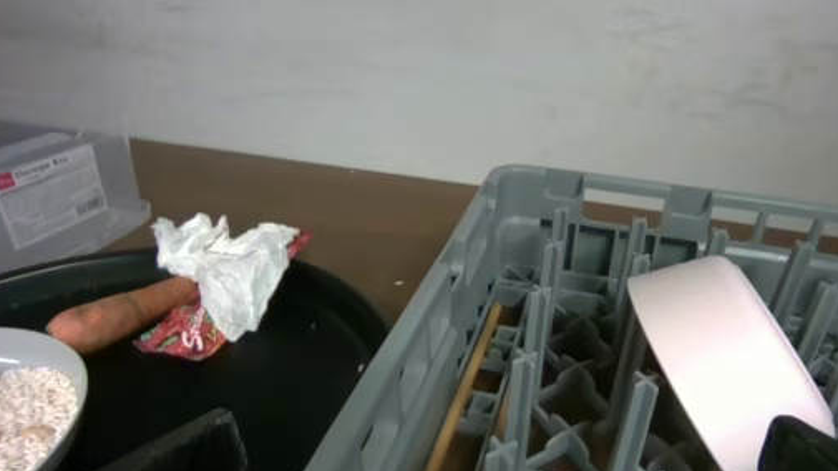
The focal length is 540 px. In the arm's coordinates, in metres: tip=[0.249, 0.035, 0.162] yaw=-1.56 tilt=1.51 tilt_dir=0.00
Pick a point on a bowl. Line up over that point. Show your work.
Bowl: pixel (737, 375)
Going straight down, the gripper lands: below the picture
Offset right in the picture ≈ 0.105 m
Offset up in the picture ≈ 0.106 m
Picture right, in the arm's axes = (cos(yaw), sin(yaw)) = (cos(-1.56), sin(-1.56)) = (0.011, -1.000)
Picture up, in the arm's axes = (-sin(yaw), cos(yaw)) = (1.000, 0.011)
Move = offset right * picture right + offset up * picture up = 0.105 * (0.011, -1.000) + 0.106 * (1.000, 0.011) = (0.107, -0.104) m
New position = tip + move = (0.249, 0.035) + (0.107, -0.104) = (0.356, -0.069) m
Length of the move = sqrt(0.107^2 + (-0.104)^2) = 0.149 m
Lined up already (within 0.02 m)? 0.149 >= 0.02, so no
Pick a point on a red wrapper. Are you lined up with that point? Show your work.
Red wrapper: pixel (188, 337)
Going straight down, the gripper lands: below the picture
Offset right in the picture ≈ -0.200 m
Offset up in the picture ≈ 0.220 m
Picture right, in the arm's axes = (cos(yaw), sin(yaw)) = (cos(-1.56), sin(-1.56)) = (0.011, -1.000)
Picture up, in the arm's axes = (-sin(yaw), cos(yaw)) = (1.000, 0.011)
Move = offset right * picture right + offset up * picture up = -0.200 * (0.011, -1.000) + 0.220 * (1.000, 0.011) = (0.218, 0.202) m
New position = tip + move = (0.249, 0.035) + (0.218, 0.202) = (0.467, 0.237) m
Length of the move = sqrt(0.218^2 + 0.202^2) = 0.297 m
Lined up (within 0.02 m)? 0.297 >= 0.02, so no
